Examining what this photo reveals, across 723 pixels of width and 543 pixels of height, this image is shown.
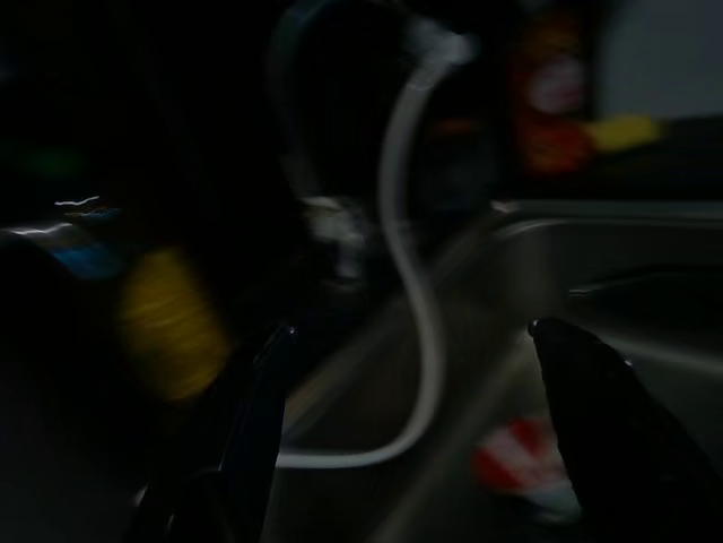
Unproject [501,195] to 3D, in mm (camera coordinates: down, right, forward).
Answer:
(-107, 193, 658)

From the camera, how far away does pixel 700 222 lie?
506mm

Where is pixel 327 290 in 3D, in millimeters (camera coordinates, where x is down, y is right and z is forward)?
(24, -46, 543)

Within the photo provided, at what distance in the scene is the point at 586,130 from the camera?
2.071ft

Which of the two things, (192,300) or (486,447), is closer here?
(192,300)

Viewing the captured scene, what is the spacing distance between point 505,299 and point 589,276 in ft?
0.365

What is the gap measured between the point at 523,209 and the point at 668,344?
244 mm

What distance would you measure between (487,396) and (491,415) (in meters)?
0.025

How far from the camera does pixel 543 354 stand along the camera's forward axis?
9.9 centimetres

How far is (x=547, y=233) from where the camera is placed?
60.9 cm

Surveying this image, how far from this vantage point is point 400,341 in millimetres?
509

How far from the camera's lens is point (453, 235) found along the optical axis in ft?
1.980

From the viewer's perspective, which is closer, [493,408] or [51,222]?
[51,222]

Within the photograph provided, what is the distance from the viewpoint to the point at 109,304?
1.190 ft

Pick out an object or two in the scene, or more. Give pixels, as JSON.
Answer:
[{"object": "white hose", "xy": [411, 260]}]

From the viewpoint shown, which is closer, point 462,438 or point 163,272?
point 163,272

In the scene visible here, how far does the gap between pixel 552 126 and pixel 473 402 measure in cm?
38.0

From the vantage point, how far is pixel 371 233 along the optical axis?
473 millimetres
